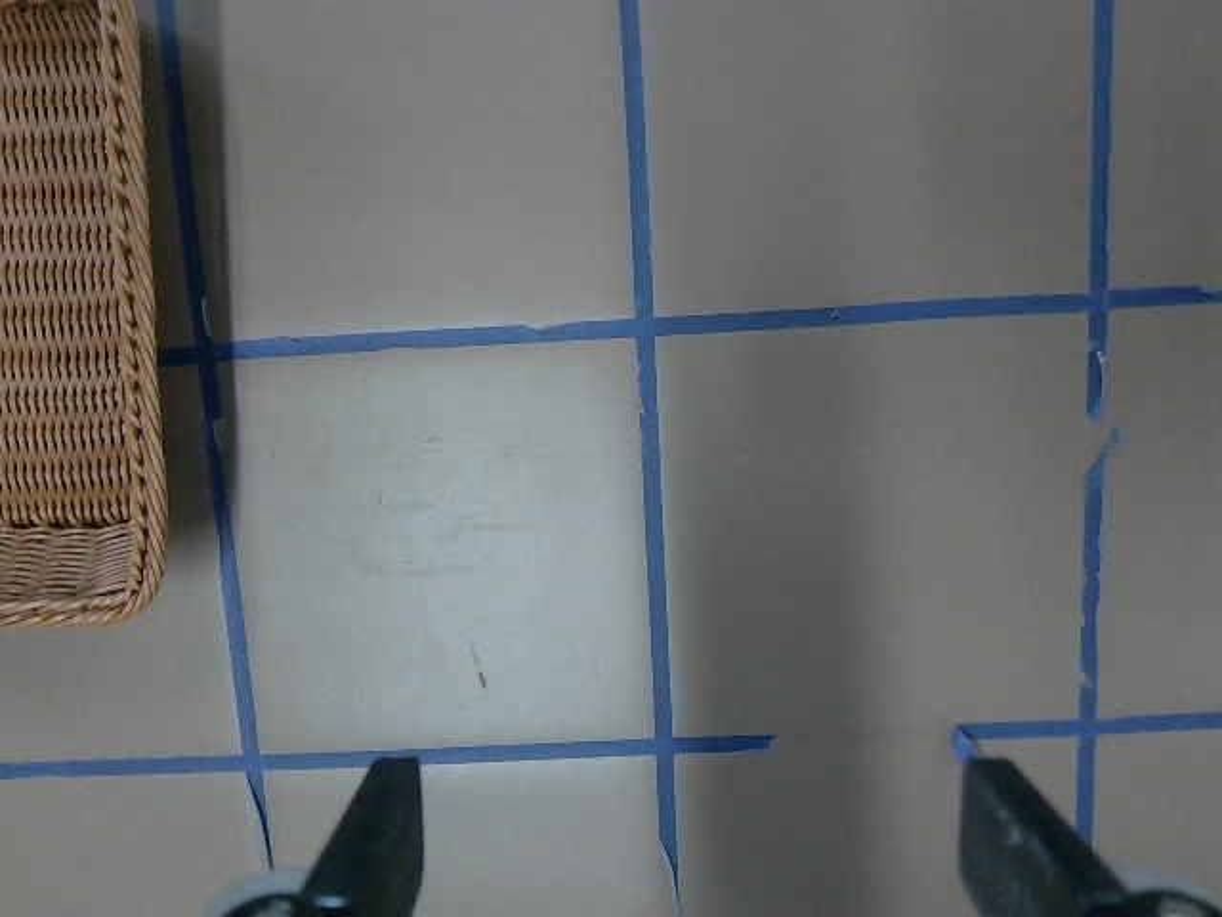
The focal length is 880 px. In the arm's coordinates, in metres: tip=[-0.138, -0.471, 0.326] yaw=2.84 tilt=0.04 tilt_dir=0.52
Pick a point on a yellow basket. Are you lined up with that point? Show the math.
Yellow basket: at (83, 469)
Going straight down, the gripper lands at: (654, 485)
Error right in the image: about -0.310 m
Error up in the image: about 0.013 m
Image right, in the arm's axes = (cos(yaw), sin(yaw)) = (cos(2.84), sin(2.84)) = (-0.955, 0.297)
Image up, in the arm's axes = (-sin(yaw), cos(yaw)) = (-0.297, -0.955)
Move = error right * image right + error up * image up = -0.310 * (-0.955, 0.297) + 0.013 * (-0.297, -0.955) = (0.292, -0.104) m
Goal = tip + move = (-0.138, -0.471) + (0.292, -0.104) = (0.154, -0.575) m
Distance to move = sqrt(0.292^2 + (-0.104)^2) = 0.310 m
Lined up (within 0.02 m)? 0.310 >= 0.02, so no
